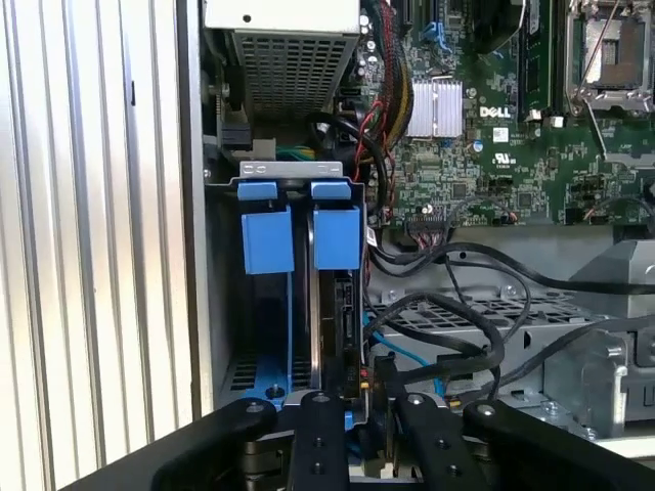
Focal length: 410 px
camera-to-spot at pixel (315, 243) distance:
17.6 cm
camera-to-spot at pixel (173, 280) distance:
31.8 cm
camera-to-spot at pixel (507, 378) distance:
24.4 cm
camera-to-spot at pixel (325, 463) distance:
8.1 cm
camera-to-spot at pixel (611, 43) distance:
33.3 cm
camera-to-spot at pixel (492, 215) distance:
33.1 cm
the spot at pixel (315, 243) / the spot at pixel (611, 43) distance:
33.4 cm
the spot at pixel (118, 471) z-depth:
8.0 cm
